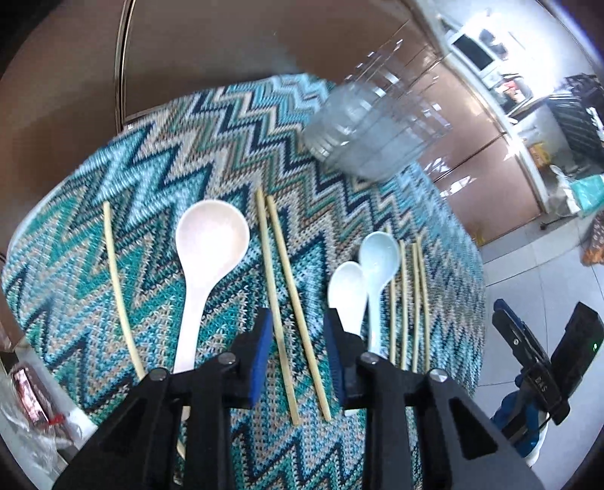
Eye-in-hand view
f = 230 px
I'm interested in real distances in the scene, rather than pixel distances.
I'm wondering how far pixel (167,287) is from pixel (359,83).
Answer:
About 0.240 meters.
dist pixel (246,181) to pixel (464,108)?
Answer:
They're about 1.126 meters apart.
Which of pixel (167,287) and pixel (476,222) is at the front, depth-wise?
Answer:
Pixel (167,287) is in front.
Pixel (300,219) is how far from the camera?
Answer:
0.211 meters from the camera.
